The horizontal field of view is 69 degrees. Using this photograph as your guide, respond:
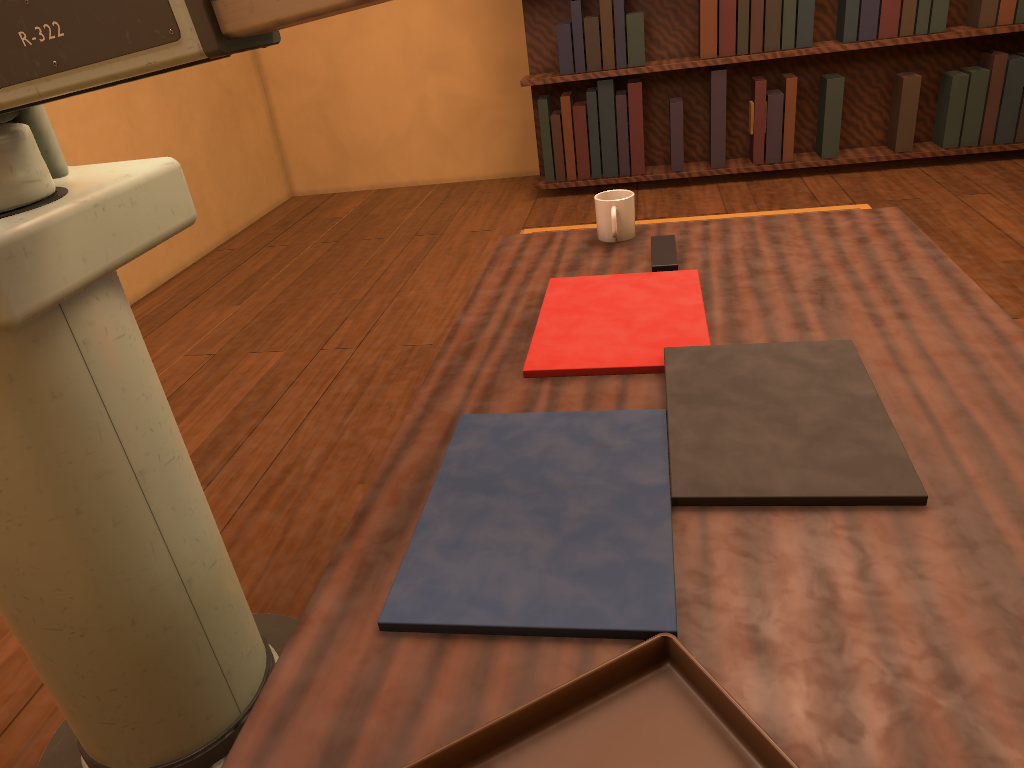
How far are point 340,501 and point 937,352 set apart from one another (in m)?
1.25

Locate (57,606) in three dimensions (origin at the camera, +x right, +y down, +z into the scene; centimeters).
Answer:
(-52.9, 25.9, 87.1)

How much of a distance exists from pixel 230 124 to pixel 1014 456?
401.8 centimetres

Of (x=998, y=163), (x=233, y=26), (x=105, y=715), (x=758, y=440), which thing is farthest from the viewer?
(x=998, y=163)

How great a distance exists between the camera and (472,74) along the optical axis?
410.2 cm

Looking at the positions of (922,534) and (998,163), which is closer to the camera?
(922,534)

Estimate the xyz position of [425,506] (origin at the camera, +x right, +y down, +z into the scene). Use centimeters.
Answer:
(-10.0, 14.1, 86.2)

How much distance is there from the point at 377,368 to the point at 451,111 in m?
2.40

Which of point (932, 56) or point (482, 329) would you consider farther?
point (932, 56)

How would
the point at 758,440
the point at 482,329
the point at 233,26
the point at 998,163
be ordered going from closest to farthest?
the point at 233,26, the point at 758,440, the point at 482,329, the point at 998,163

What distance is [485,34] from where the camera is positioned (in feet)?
13.10

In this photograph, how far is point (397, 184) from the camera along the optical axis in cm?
447.2

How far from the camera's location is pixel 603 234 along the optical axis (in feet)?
5.34

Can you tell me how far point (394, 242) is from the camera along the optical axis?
3.50m

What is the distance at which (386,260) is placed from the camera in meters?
3.27

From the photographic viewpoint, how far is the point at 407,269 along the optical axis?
3.13m

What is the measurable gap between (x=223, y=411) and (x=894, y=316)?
5.882 feet

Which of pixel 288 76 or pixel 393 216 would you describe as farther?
pixel 288 76

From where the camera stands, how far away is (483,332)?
1.30 m

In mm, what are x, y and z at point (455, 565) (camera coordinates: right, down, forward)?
(-58, 186, 768)

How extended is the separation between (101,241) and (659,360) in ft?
2.40

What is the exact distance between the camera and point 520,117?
417.5 centimetres

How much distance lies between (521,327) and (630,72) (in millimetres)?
2619
